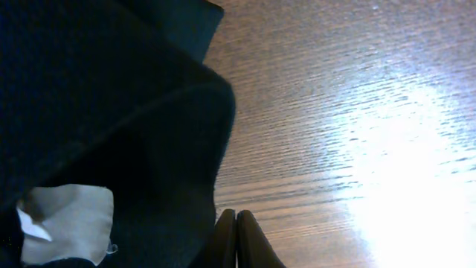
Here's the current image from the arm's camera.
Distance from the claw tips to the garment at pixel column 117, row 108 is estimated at 2.3 inches.
